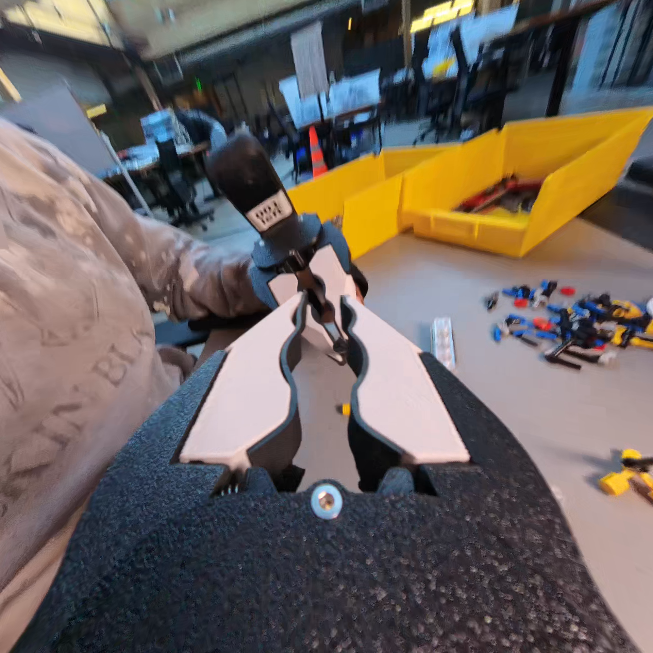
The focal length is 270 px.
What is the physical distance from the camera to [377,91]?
2.355 metres

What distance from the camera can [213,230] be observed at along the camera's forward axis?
344.1cm

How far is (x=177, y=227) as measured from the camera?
12.379 ft

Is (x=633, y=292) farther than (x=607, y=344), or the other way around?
(x=633, y=292)

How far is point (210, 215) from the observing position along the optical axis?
12.276 ft

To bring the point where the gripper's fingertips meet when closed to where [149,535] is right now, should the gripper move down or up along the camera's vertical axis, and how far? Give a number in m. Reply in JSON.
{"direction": "down", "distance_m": 0.053}

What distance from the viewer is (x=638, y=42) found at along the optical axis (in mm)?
3536

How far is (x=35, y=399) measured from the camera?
19.1 centimetres

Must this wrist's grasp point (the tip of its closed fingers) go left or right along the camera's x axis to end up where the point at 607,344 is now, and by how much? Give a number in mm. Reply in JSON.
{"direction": "right", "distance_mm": 253}

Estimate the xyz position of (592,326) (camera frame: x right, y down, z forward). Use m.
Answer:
(0.245, 0.000, 0.252)

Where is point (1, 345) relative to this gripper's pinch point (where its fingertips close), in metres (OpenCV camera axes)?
(-0.215, 0.027, 0.029)

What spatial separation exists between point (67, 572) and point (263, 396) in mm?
47

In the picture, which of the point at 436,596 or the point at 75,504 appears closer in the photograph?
the point at 436,596

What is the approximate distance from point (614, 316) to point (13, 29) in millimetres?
6864

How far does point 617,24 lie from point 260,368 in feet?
21.904

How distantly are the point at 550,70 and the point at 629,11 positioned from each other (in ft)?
2.689

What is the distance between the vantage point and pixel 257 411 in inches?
2.93

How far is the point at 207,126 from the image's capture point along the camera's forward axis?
13.248ft

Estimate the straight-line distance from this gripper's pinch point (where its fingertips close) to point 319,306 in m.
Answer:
0.113

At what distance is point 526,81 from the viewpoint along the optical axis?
435.3 centimetres

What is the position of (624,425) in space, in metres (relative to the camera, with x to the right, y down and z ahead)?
(0.213, 0.071, 0.196)

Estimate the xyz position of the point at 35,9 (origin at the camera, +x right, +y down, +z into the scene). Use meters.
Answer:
(-3.967, -4.319, 3.735)

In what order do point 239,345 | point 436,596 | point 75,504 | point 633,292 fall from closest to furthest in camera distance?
point 436,596 → point 239,345 → point 75,504 → point 633,292

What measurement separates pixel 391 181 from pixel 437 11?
7.276 metres

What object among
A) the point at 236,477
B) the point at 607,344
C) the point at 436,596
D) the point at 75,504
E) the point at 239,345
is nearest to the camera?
the point at 436,596

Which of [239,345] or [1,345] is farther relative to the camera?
[1,345]

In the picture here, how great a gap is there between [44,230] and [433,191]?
0.534 metres
